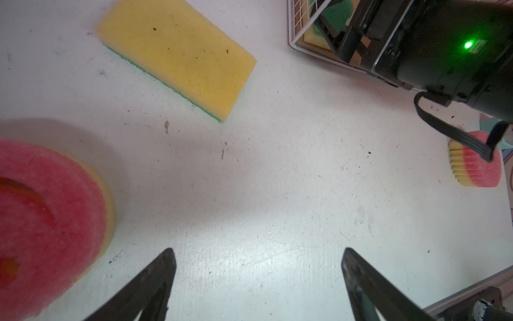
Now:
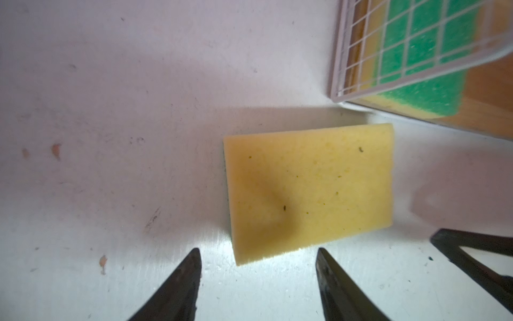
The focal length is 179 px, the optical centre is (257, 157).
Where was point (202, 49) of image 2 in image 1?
[218, 13]
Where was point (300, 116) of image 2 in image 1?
[274, 53]
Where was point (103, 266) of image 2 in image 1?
[166, 127]
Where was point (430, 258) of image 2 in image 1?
[370, 152]
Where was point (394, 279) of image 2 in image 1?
[350, 164]
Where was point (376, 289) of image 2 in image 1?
[339, 169]
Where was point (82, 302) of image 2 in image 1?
[153, 150]
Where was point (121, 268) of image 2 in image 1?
[177, 130]
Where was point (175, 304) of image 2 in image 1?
on the gripper
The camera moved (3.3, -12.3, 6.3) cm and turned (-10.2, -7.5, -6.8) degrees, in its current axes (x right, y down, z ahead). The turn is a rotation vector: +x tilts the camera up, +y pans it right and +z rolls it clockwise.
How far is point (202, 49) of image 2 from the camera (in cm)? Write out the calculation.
Match in image 1: (218, 13)
Lens distortion: small, but non-square pixels can throw off triangulation
Estimated depth ≈ 10.6 cm
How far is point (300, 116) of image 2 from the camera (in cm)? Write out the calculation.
Match in image 1: (274, 53)
Lens distortion: small, but non-square pixels can throw off triangulation
Estimated depth ≈ 12.6 cm
